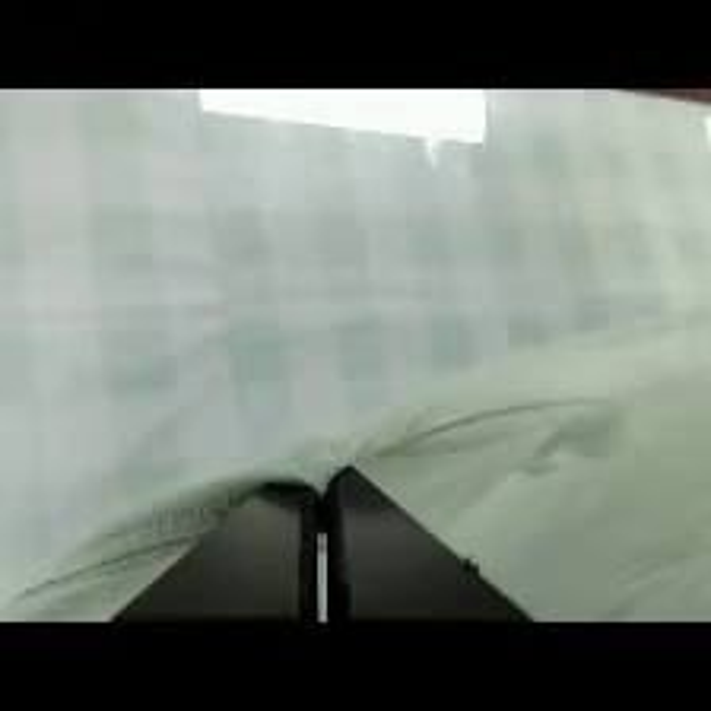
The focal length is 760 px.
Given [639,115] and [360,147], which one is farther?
[639,115]

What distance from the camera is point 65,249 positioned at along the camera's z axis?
44.8cm

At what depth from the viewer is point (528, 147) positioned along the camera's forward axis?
0.657m

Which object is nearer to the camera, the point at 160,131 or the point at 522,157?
the point at 160,131

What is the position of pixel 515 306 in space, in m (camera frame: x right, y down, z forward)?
(0.146, -0.049, 0.601)

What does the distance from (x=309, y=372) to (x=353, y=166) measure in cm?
16.9

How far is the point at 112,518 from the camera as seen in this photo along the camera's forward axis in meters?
0.416

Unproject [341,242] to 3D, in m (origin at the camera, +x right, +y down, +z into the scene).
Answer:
(0.007, -0.089, 0.540)

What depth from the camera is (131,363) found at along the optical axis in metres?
0.446

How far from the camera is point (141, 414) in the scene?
440 mm

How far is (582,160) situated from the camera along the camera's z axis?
68.5cm

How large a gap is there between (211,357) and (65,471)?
4.36 inches

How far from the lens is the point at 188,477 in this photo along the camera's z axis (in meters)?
0.443

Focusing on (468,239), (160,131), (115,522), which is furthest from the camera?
(468,239)

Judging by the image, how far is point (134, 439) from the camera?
43.4cm

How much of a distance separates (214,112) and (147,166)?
0.224 ft

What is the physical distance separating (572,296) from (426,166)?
0.538 ft

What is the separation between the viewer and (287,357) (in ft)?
1.624

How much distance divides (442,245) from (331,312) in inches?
4.70

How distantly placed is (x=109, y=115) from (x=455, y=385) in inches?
11.67

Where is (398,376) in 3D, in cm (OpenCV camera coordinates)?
(4.7, 0.6, 53.1)

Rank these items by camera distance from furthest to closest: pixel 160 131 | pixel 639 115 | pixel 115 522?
pixel 639 115
pixel 160 131
pixel 115 522

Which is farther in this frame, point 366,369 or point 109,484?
point 366,369
